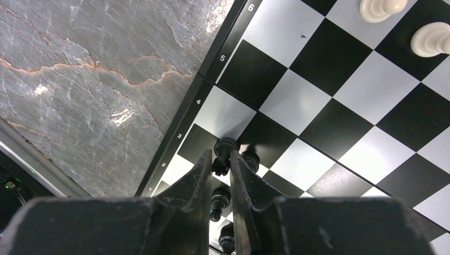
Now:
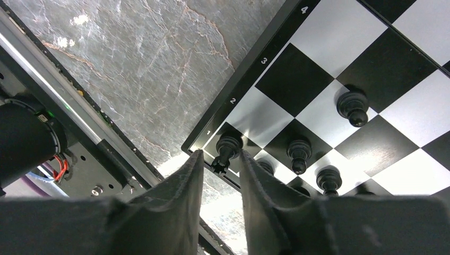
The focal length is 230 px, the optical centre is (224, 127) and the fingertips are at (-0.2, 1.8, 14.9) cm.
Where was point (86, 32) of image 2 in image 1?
[44, 113]
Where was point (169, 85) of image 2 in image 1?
[117, 151]
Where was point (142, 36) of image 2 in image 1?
[90, 116]
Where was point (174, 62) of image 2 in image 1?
[118, 134]
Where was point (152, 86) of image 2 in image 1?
[104, 152]
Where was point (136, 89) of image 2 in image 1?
[91, 155]
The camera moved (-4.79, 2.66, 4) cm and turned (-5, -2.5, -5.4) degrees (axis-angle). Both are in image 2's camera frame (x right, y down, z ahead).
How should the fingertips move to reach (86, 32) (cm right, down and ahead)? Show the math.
In image 1: (44, 113)
Lens distortion: small
Corrected for the turn = (44, 113) rotated by (5, 2.5, 5.4) degrees = (61, 77)
Disparity in y = 77 - 32 = 45 px
Pixels from centre = 77 - 127 = -50 px
Depth = (focal length * move down - pixels from centre * move ahead) / disparity = (230 * 2.66 - (-50) * 4) / 45 = (611.8 - (-200)) / 45 = 811.8 / 45 = 18.0 cm
Right of the camera: about -10.9 cm
Down from the camera: about -7.6 cm
Offset = (right, down, depth) - fingertips = (-10.9, -7.6, 18.0) - (-0.2, 1.8, 14.9) = (-10.7, -9.4, 3.1) cm
Between the fingers? no
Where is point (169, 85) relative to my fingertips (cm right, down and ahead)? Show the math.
In image 1: (117, 151)
Lens distortion: small
Corrected for the turn = (117, 151) rotated by (5, 2.5, 5.4) degrees = (128, 121)
Disparity in x = 128 - 169 = -41 px
Pixels from centre = 128 - 224 = -96 px
Depth = (focal length * move right - pixels from centre * move ahead) / disparity = (230 * (-4.79) - (-96) * 4) / (-41) = (-1101.7 - (-384)) / (-41) = -717.7 / (-41) = 17.5 cm
Right of the camera = (x - centre x) * depth / focal length = (169 - 224) * 17.5 / 230 = -4.2 cm
Down from the camera = (y - centre y) * depth / focal length = (85 - 127) * 17.5 / 230 = -3.2 cm
Offset = (right, down, depth) - fingertips = (-4.2, -3.2, 17.5) - (-0.2, 1.8, 14.9) = (-4.0, -5.0, 2.6) cm
Between the fingers? no
